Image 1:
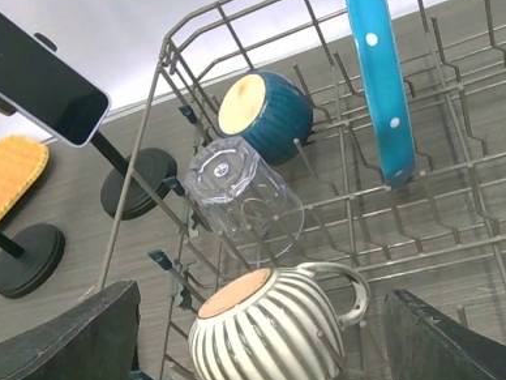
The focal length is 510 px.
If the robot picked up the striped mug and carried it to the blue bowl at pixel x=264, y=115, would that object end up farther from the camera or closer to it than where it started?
farther

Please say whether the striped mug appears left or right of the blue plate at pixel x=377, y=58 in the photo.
left

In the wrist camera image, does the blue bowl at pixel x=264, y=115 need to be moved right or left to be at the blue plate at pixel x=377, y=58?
right

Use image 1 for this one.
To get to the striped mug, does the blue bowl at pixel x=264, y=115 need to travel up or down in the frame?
down

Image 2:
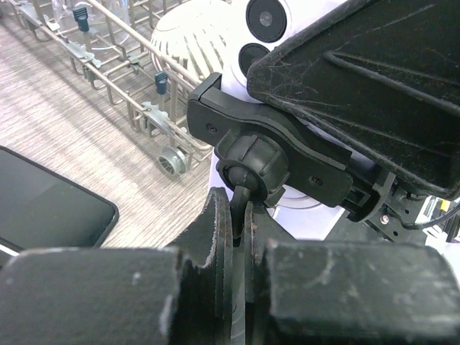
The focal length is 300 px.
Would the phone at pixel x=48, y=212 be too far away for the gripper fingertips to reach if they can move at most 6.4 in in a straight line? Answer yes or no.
yes

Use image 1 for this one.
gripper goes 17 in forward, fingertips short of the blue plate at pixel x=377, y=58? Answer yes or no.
no

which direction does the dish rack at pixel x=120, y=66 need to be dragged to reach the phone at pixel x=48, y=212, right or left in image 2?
left

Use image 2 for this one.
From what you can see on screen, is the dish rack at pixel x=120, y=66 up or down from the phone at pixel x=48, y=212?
up

